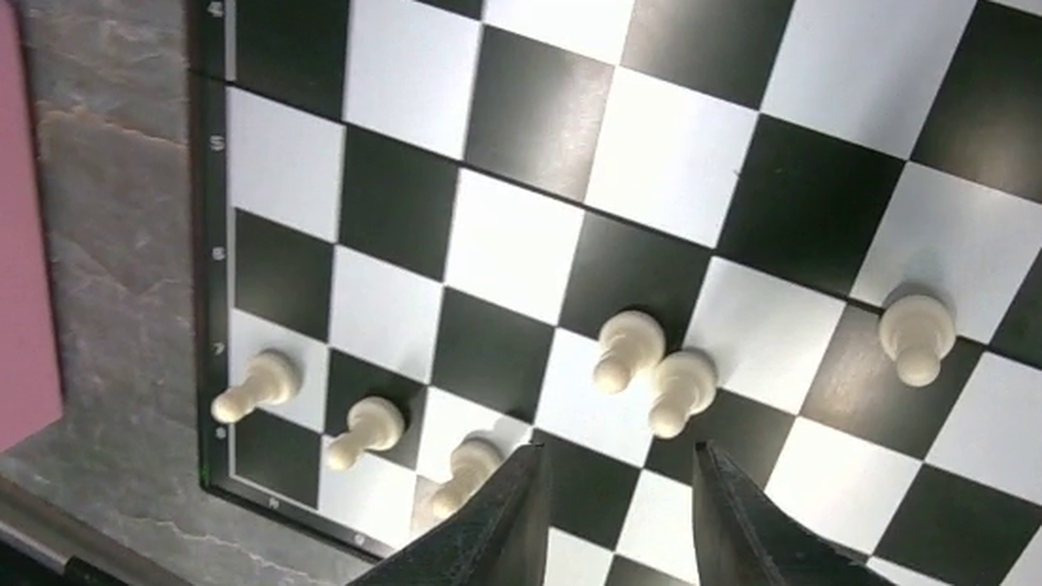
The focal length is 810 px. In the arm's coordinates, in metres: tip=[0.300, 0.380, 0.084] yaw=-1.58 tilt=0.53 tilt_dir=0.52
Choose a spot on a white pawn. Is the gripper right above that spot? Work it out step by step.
White pawn: at (270, 387)
Going straight down, the gripper lands at: (677, 361)
Error right in the picture ≈ -0.119 m
Error up in the picture ≈ -0.022 m
Picture right, in the arm's axes = (cos(yaw), sin(yaw)) = (cos(-1.58), sin(-1.58)) = (-0.009, -1.000)
Picture up, in the arm's axes = (-sin(yaw), cos(yaw)) = (1.000, -0.009)
Move = error right × picture right + error up × picture up = -0.119 × (-0.009, -1.000) + (-0.022) × (1.000, -0.009) = (-0.021, 0.119) m
Goal = tip + move = (0.300, 0.380) + (-0.021, 0.119) = (0.279, 0.499) m
Distance to move = √((-0.021)² + 0.119²) = 0.121 m
Lined up (within 0.02 m)? 0.121 ≥ 0.02, so no
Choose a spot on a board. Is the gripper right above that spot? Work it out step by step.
Board: at (735, 123)
Going straight down, the gripper lands at: (677, 361)
Error right in the picture ≈ 0.011 m
Error up in the picture ≈ 0.054 m
Picture right, in the arm's axes = (cos(yaw), sin(yaw)) = (cos(-1.58), sin(-1.58)) = (-0.009, -1.000)
Picture up, in the arm's axes = (-sin(yaw), cos(yaw)) = (1.000, -0.009)
Move = error right × picture right + error up × picture up = 0.011 × (-0.009, -1.000) + 0.054 × (1.000, -0.009) = (0.054, -0.011) m
Goal = tip + move = (0.300, 0.380) + (0.054, -0.011) = (0.354, 0.369) m
Distance to move = √(0.054² + (-0.011)²) = 0.055 m
Lined up (within 0.02 m)? 0.055 ≥ 0.02, so no
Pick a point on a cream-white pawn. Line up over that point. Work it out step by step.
Cream-white pawn: at (918, 321)
Going straight down, the gripper lands at: (677, 361)
Error right in the picture ≈ 0.052 m
Error up in the picture ≈ 0.015 m
Picture right, in the arm's axes = (cos(yaw), sin(yaw)) = (cos(-1.58), sin(-1.58)) = (-0.009, -1.000)
Picture up, in the arm's axes = (-sin(yaw), cos(yaw)) = (1.000, -0.009)
Move = error right × picture right + error up × picture up = 0.052 × (-0.009, -1.000) + 0.015 × (1.000, -0.009) = (0.015, -0.052) m
Goal = tip + move = (0.300, 0.380) + (0.015, -0.052) = (0.315, 0.328) m
Distance to move = √(0.015² + (-0.052)²) = 0.054 m
Lined up before moving (within 0.02 m)? 0.054 ≥ 0.02, so no
